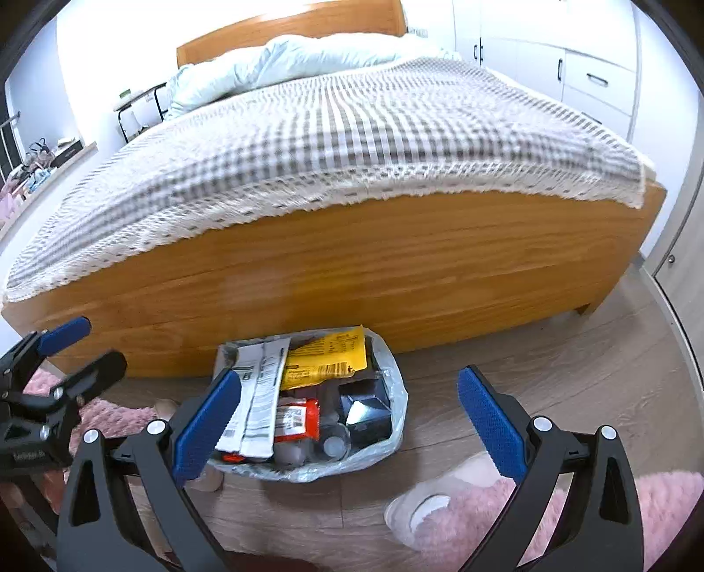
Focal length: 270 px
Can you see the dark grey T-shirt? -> No.
Please tell me the depth of the point at (556, 306) as seen from the camera. Give it in centimetres. -> ~45.6 cm.
Give a pixel on a yellow packet, and its distance along the optical axis in centimetres. (Use None if it's out of view.) -> (330, 357), 34.0 cm
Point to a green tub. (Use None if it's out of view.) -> None
Find a white printed leaflet and give the pixel. (Use None if it's out of view.) -> (260, 387)
Give a pixel on a dark box, and its distance along the optical axis in centimetres. (Use None if it's out of view.) -> (365, 409), 32.7 cm
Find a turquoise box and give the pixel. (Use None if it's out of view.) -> None
which of the point at (267, 162) and the point at (577, 374) does the camera see from farther away -> The point at (577, 374).
